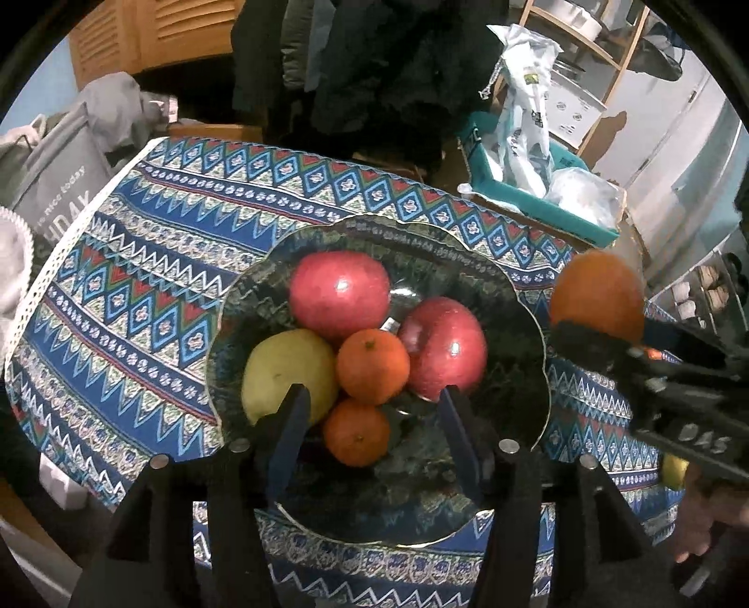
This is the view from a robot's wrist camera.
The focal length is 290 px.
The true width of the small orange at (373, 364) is 1.8 inches.
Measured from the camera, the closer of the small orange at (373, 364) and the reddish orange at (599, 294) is the reddish orange.
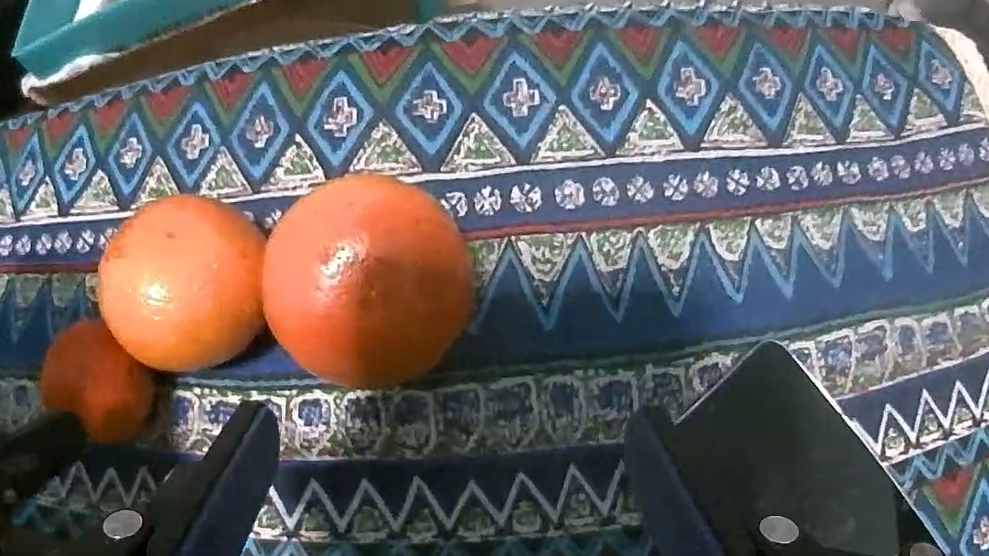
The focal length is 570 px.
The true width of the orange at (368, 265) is 2.5 inches.
